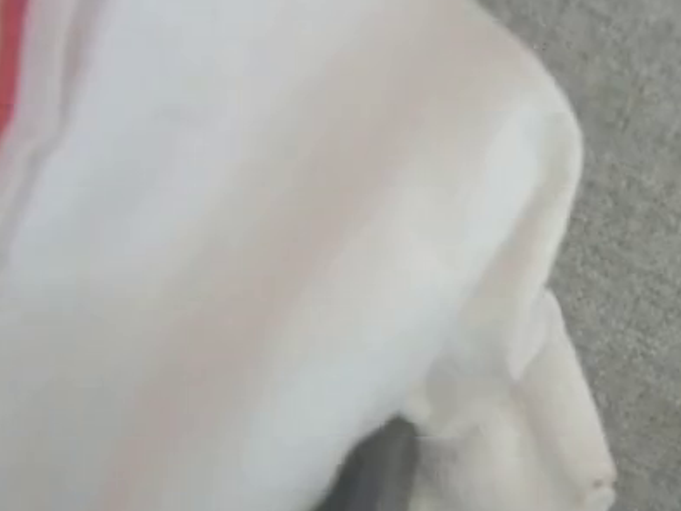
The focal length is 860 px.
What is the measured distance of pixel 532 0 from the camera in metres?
0.099

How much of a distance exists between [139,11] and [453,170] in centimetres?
3.5

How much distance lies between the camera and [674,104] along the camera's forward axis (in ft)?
0.324

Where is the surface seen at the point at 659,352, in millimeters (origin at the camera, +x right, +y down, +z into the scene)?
(38, 11, 97)

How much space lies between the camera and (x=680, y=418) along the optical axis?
3.81 inches

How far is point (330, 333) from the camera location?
8.6 cm

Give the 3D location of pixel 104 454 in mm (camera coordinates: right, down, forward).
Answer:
(-23, 20, 93)

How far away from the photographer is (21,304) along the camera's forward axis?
95 millimetres

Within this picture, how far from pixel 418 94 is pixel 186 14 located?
0.024 meters

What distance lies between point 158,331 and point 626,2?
0.210ft

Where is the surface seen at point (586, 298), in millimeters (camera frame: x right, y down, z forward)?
(29, 5, 97)

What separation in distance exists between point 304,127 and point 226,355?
0.025 meters

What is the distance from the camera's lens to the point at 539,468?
93mm

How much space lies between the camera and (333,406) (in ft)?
0.284

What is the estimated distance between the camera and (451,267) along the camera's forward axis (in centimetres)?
8.7

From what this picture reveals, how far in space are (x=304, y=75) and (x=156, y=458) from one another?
0.136 feet

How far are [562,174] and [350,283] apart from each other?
0.025m

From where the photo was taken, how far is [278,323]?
0.288 feet
